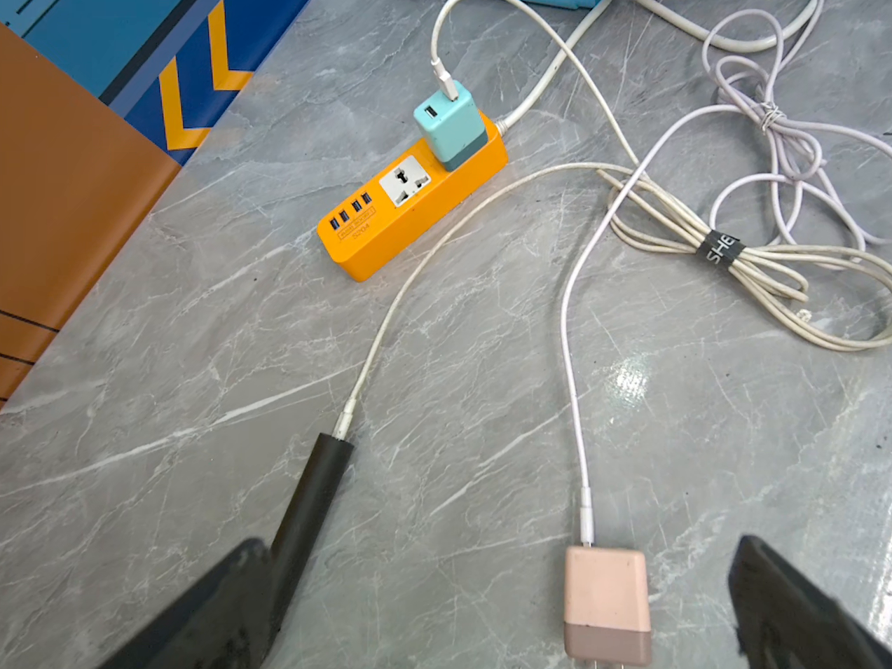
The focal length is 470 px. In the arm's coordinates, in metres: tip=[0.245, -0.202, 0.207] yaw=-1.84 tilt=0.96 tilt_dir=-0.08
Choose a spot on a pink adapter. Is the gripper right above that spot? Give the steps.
Pink adapter: pixel (605, 602)
Where the gripper would land: (592, 554)
Gap right in the image ≈ 0.004 m
Gap up in the image ≈ -0.020 m
Image right, in the arm's axes = (cos(yaw), sin(yaw)) = (cos(-1.84), sin(-1.84)) = (-0.266, -0.964)
Image up, in the arm's axes = (-sin(yaw), cos(yaw)) = (0.964, -0.266)
Move = gap right × image right + gap up × image up = 0.004 × (-0.266, -0.964) + (-0.020) × (0.964, -0.266) = (-0.020, 0.001) m
Goal = tip + move = (0.245, -0.202) + (-0.020, 0.001) = (0.225, -0.201) m
Length of the move = √((-0.020)² + 0.001²) = 0.02002 m
Lined up (within 0.02 m)? 0.02002 ≥ 0.02, so no
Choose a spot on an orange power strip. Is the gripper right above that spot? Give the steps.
Orange power strip: pixel (413, 202)
Where the gripper would land: (592, 554)
Gap right in the image ≈ -0.116 m
Gap up in the image ≈ 0.223 m
Image right, in the arm's axes = (cos(yaw), sin(yaw)) = (cos(-1.84), sin(-1.84)) = (-0.266, -0.964)
Image up, in the arm's axes = (-sin(yaw), cos(yaw)) = (0.964, -0.266)
Move = gap right × image right + gap up × image up = -0.116 × (-0.266, -0.964) + 0.223 × (0.964, -0.266) = (0.246, 0.053) m
Goal = tip + move = (0.245, -0.202) + (0.246, 0.053) = (0.491, -0.149) m
Length of the move = √(0.246² + 0.053²) = 0.252 m
Lined up (within 0.02 m)? 0.252 ≥ 0.02, so no
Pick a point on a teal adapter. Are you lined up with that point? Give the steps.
Teal adapter: pixel (450, 127)
Where the gripper would land: (592, 554)
Gap right in the image ≈ -0.072 m
Gap up in the image ≈ 0.248 m
Image right, in the arm's axes = (cos(yaw), sin(yaw)) = (cos(-1.84), sin(-1.84)) = (-0.266, -0.964)
Image up, in the arm's axes = (-sin(yaw), cos(yaw)) = (0.964, -0.266)
Move = gap right × image right + gap up × image up = -0.072 × (-0.266, -0.964) + 0.248 × (0.964, -0.266) = (0.258, 0.003) m
Goal = tip + move = (0.245, -0.202) + (0.258, 0.003) = (0.503, -0.199) m
Length of the move = √(0.258² + 0.003²) = 0.258 m
Lined up (within 0.02 m)? 0.258 ≥ 0.02, so no
